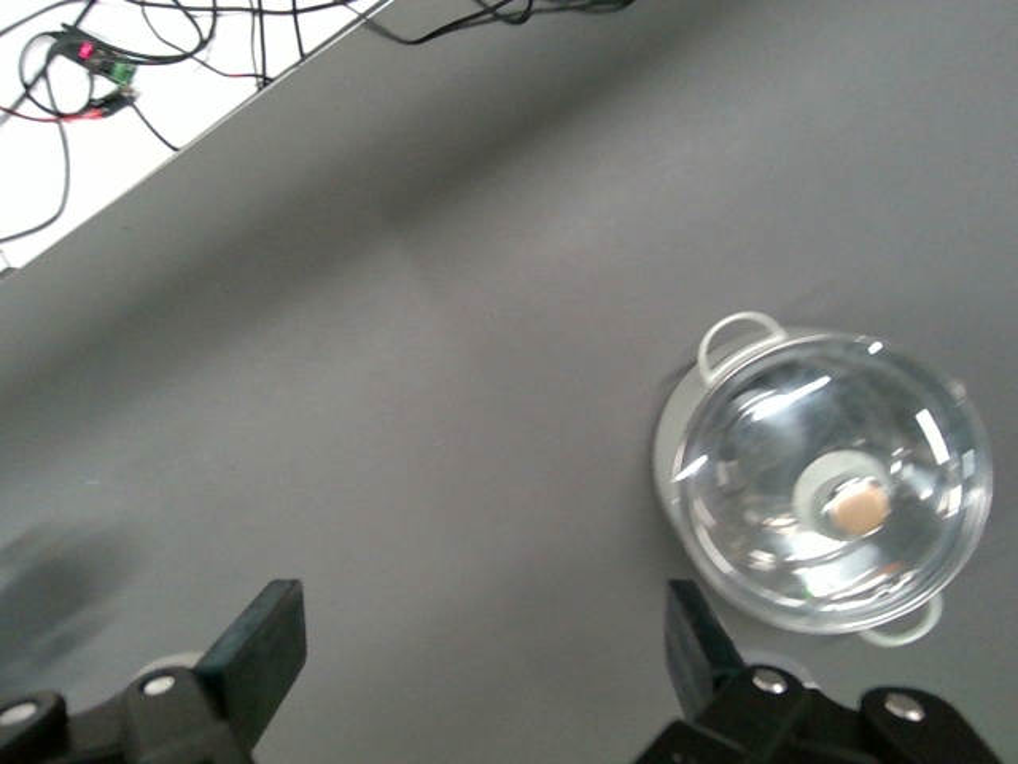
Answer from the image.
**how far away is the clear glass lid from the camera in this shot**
438 mm

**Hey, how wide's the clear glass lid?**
239 mm

